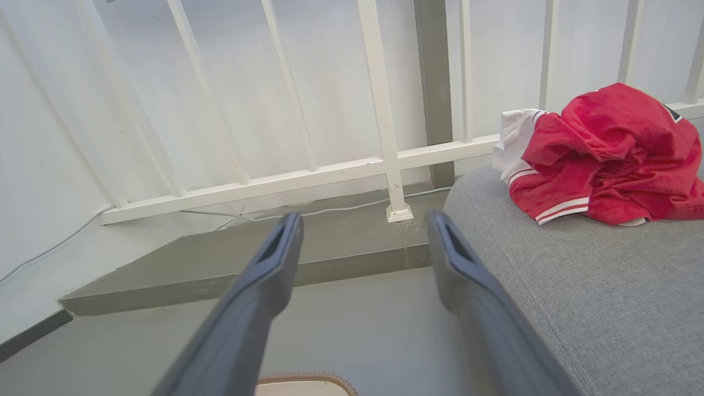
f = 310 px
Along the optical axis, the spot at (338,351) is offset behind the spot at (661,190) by 36.3 centimeters.
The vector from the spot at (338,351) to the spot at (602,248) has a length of 51.9 centimeters.
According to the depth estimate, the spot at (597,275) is 27.9 centimeters from the camera.
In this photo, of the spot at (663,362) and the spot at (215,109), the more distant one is the spot at (215,109).
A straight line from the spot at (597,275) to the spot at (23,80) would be 117.3 centimeters long.
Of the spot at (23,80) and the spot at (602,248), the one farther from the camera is the spot at (23,80).
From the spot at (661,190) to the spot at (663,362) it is 16.3 centimeters.
